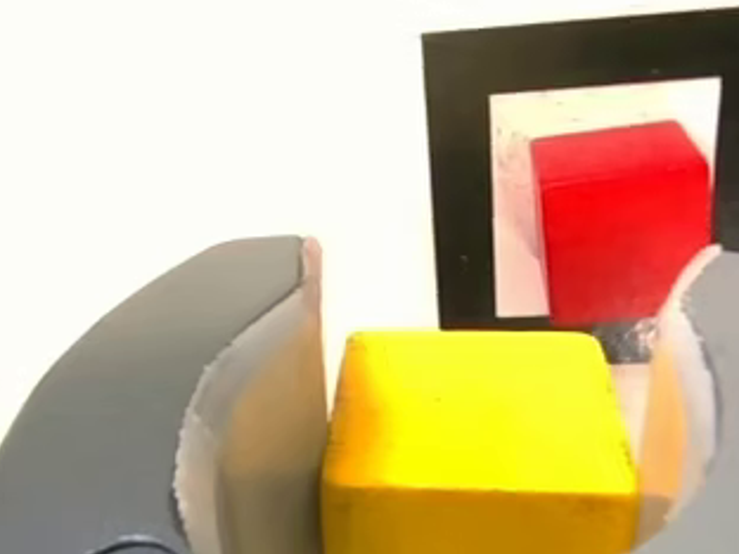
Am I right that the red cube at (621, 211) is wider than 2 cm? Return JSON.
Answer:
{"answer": true}
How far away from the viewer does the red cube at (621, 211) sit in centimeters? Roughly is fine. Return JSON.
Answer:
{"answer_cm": 23}
